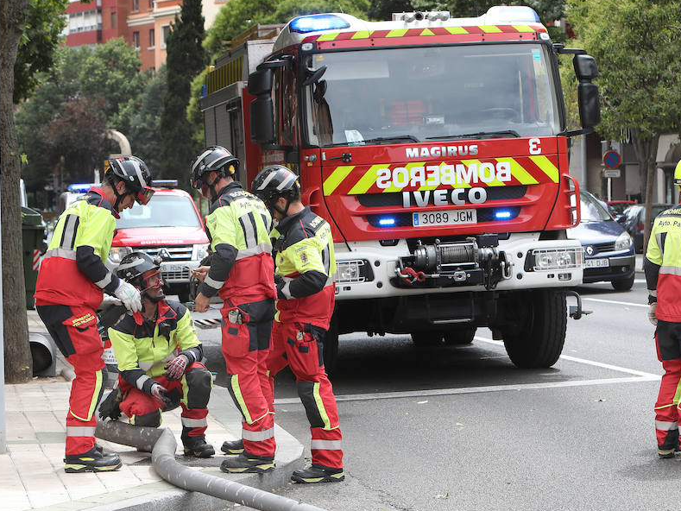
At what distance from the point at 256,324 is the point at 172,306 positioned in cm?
72

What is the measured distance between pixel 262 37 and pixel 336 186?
4435 millimetres

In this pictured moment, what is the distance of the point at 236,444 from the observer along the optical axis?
8676 millimetres

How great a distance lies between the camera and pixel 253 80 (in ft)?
41.2

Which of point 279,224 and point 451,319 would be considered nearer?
point 279,224

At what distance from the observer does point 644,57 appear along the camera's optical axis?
33228 millimetres

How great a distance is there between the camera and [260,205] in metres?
8.39

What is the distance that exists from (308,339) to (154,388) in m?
1.03

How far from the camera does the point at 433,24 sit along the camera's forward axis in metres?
12.8

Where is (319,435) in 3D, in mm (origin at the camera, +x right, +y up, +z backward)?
(-118, -1037, -8235)

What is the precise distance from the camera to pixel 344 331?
12873 mm

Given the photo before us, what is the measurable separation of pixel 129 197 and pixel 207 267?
0.61 metres

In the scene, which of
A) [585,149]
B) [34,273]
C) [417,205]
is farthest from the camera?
[585,149]

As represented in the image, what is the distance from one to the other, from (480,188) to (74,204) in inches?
192

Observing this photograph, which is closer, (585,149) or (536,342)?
(536,342)

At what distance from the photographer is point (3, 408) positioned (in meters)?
8.77

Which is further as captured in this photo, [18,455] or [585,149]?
[585,149]

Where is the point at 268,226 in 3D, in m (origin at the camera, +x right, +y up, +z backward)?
(-0.42, 0.17, -8.52)

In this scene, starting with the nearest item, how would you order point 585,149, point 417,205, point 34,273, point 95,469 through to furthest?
point 95,469 < point 417,205 < point 34,273 < point 585,149

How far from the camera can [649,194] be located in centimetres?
3564

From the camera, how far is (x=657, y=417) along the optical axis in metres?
8.58

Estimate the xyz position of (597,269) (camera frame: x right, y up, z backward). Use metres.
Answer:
(4.10, -0.23, -22.51)

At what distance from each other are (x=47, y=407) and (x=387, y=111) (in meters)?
3.76
